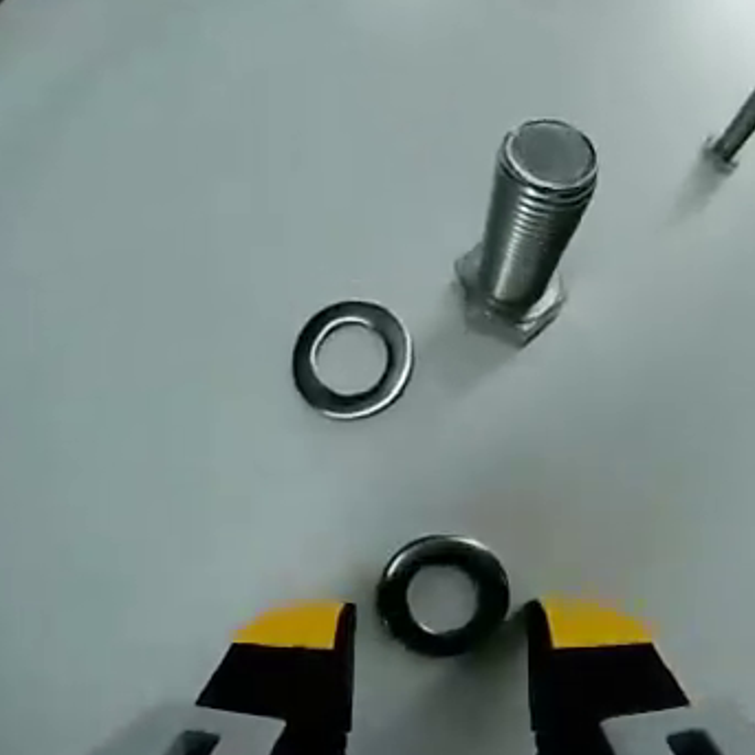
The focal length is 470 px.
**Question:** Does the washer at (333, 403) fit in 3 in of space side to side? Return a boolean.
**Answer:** True

